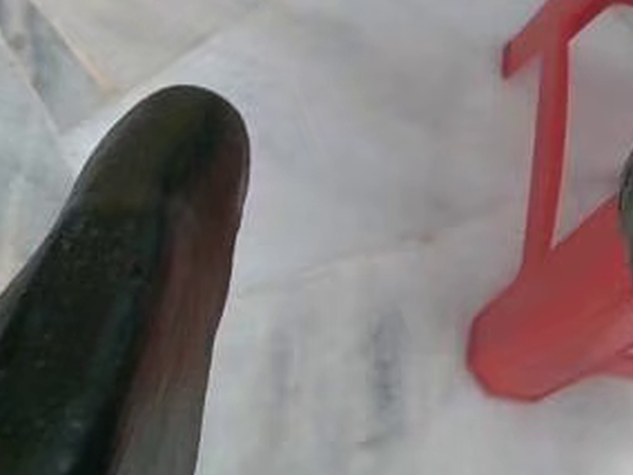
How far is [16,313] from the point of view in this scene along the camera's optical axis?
0.214 feet

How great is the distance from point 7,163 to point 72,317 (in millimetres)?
729

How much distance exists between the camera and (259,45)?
805 mm

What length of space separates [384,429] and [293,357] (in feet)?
0.288

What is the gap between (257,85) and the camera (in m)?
0.792

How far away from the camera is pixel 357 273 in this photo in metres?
0.743

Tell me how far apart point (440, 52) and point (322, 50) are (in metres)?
0.110

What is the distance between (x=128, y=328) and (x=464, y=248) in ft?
2.321

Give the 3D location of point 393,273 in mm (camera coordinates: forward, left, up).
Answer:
(746, -63, -29)

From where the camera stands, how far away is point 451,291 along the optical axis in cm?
74.6

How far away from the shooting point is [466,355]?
2.393 ft

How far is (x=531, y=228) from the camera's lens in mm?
656

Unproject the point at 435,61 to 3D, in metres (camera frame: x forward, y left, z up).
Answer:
(0.815, -0.110, 0.161)

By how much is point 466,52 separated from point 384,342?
283 mm

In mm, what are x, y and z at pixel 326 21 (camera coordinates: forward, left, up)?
(819, -9, 199)

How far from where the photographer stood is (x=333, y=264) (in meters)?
0.744

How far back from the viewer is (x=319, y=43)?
810mm
